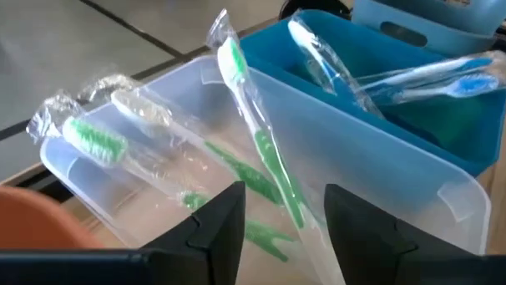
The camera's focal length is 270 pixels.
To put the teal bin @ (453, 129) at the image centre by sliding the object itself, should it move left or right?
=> left
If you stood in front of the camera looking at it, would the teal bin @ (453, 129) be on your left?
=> yes
